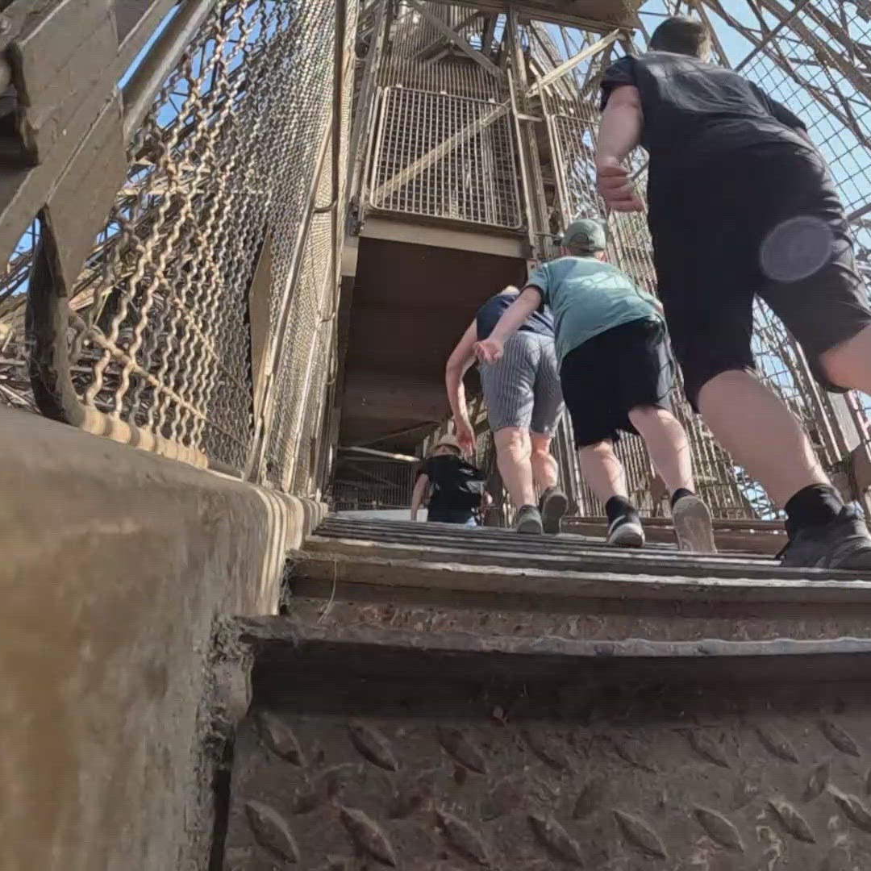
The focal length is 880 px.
the depth at the black shorts seen at (754, 257)?
a. 3.00 m
b. 1.78 m
b
Give me the depth of the man in black t-shirt seen at (818, 292).
a. 1.64 m
b. 3.03 m
a
Depth to the black t-shirt seen at (700, 109), please.
a. 3.08 m
b. 1.91 m
b
the depth at the metal step edge seen at (706, 589)?
a. 3.38 m
b. 5.73 m
c. 1.17 m
d. 1.99 m
c
i need the depth for point (314, 650)
a. 0.84 m
b. 1.60 m
a
